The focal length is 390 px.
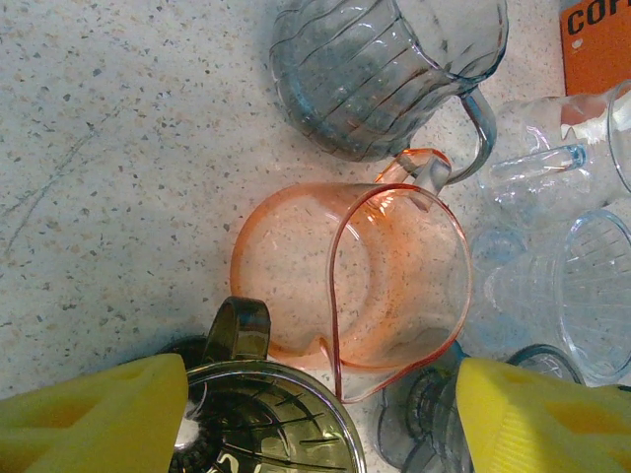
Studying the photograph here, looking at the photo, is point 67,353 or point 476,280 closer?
point 67,353

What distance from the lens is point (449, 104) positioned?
0.299 metres

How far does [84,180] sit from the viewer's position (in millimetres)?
177

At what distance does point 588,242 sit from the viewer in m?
0.255

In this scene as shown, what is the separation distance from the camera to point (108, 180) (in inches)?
7.18

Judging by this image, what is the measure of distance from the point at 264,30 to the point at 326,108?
0.072 metres

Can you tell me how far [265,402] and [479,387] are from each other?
0.097m

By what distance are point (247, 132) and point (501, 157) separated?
0.613 feet

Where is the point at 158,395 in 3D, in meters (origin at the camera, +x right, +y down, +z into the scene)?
(-0.033, 0.033, 0.079)

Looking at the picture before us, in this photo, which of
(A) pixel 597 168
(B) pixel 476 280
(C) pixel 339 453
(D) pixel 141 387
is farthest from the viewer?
(B) pixel 476 280

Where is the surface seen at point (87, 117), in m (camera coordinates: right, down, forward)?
(-0.108, -0.056, 0.180)

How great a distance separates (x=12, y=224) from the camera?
0.163 m

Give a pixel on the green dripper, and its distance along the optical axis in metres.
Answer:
(266,424), 0.162 metres

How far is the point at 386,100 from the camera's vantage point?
0.188 m

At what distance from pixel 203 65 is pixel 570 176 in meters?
0.242

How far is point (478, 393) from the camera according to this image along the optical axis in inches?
3.20

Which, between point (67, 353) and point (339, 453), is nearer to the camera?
point (339, 453)

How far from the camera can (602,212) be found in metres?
0.239
